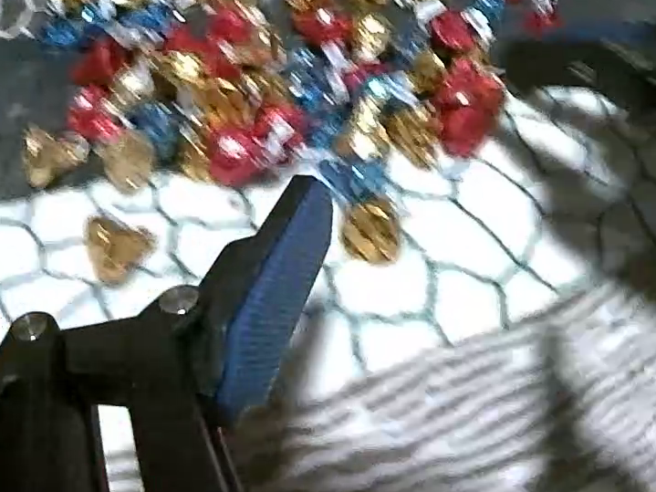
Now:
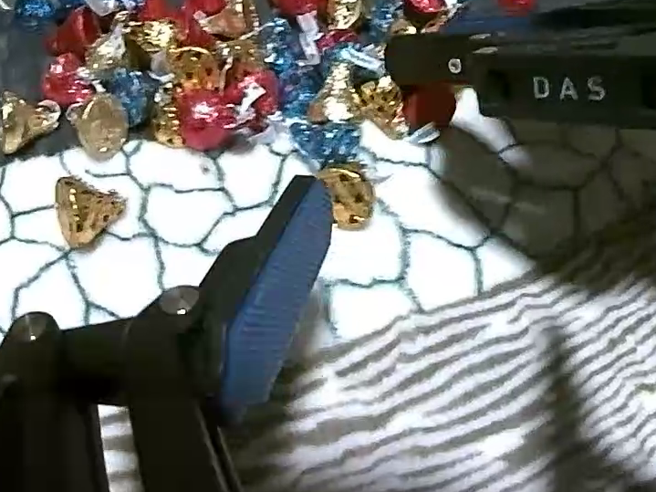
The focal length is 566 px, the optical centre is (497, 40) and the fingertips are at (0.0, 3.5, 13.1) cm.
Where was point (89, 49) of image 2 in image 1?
[114, 81]
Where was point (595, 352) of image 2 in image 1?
[615, 383]
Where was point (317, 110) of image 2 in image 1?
[345, 144]
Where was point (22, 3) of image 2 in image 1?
[45, 31]
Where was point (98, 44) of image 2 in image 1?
[123, 75]
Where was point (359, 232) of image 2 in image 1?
[387, 267]
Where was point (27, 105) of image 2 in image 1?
[54, 140]
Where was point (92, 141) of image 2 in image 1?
[120, 177]
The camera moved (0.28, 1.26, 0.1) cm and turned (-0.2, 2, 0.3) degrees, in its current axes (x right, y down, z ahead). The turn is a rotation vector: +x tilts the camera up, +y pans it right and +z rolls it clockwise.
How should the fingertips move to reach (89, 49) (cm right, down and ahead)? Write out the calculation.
Match in image 1: (114, 81)
Lens distortion: too large to triangulate
Depth ~ 17.6 cm
Right of the camera ~ -15.6 cm
Down from the camera ~ 0.4 cm
Offset = (right, down, depth) - fingertips = (-15.6, 0.4, 17.6) - (0.0, 3.5, 13.1) = (-15.6, -3.1, 4.5) cm
Would the fingertips close on that exact spot? no
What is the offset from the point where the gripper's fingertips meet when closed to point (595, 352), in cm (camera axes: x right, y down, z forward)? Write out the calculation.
Match in image 1: (615, 383)
Lens distortion: too large to triangulate
Depth ~ 16.6 cm
Right of the camera ~ 3.3 cm
Down from the camera ~ 10.4 cm
Offset = (right, down, depth) - fingertips = (3.3, 10.4, 16.6) - (0.0, 3.5, 13.1) = (3.3, 6.9, 3.5) cm
Would the fingertips close on that exact spot? no
